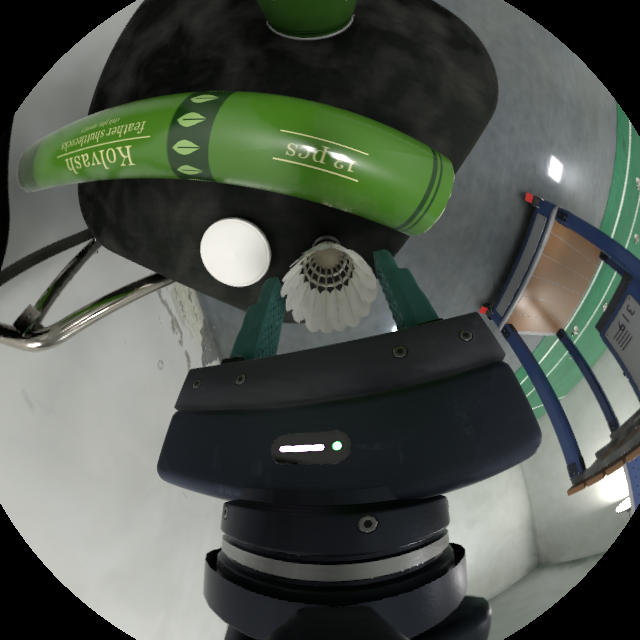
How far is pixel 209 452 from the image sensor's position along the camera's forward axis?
0.049 m

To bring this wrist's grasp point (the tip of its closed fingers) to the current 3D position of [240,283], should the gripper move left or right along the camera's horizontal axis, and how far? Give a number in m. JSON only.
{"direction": "left", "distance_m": 0.084}

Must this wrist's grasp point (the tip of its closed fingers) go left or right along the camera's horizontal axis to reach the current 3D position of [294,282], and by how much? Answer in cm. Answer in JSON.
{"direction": "left", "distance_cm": 2.2}

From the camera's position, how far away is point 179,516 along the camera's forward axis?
0.469 m

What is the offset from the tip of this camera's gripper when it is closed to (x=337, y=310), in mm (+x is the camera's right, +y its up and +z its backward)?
(8, -23, -12)

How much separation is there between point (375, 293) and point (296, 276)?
0.056 m

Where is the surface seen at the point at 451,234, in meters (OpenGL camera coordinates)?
(0.439, 0.285, -0.614)

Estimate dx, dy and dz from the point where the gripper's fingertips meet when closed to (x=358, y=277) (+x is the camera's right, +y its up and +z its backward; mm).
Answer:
(22, 0, -4)

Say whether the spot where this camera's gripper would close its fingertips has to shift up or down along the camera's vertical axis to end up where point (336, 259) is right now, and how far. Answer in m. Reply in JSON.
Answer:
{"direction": "up", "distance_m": 0.020}

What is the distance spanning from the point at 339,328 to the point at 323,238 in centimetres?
7.8

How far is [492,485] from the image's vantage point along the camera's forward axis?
2.294 meters

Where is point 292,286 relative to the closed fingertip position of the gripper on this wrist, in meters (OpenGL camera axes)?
(-0.023, -0.008, 0.005)

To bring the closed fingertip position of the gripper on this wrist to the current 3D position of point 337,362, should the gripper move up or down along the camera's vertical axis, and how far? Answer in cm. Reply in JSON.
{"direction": "down", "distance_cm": 4.2}

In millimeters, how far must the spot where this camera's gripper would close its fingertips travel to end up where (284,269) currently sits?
80

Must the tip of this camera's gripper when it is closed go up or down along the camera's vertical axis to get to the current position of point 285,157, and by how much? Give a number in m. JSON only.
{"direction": "up", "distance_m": 0.055}

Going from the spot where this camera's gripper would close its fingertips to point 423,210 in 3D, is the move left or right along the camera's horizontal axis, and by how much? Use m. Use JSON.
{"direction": "right", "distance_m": 0.057}

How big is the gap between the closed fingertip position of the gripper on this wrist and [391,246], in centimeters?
8.9

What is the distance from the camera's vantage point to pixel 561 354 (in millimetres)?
1092

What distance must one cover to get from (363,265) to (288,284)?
0.161 ft

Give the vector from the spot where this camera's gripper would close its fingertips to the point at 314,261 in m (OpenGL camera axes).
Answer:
(-0.010, 0.019, -0.033)
